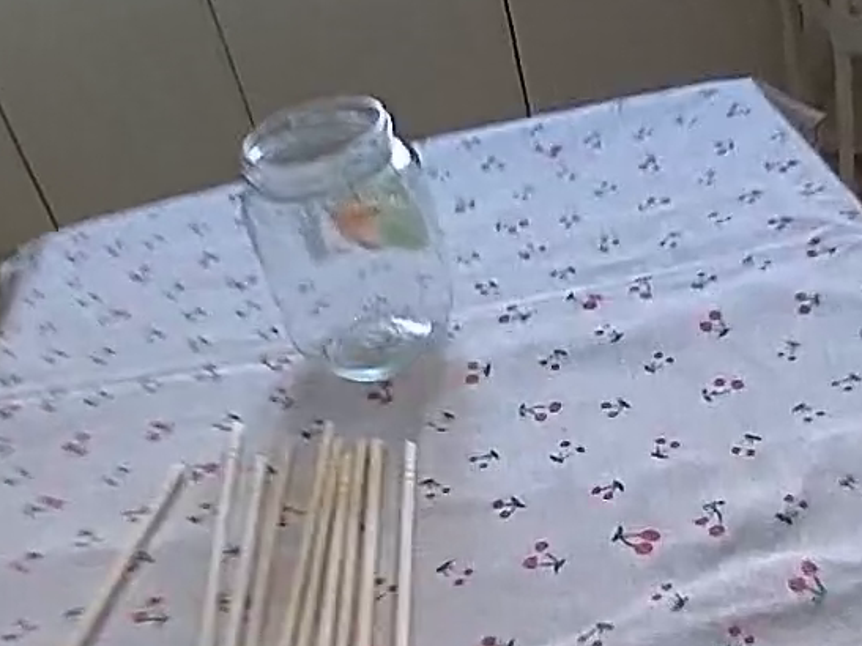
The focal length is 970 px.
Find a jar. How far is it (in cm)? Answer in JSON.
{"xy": [338, 199], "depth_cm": 40.0}
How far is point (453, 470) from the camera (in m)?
0.407
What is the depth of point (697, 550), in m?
0.339
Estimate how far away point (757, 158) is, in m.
0.520
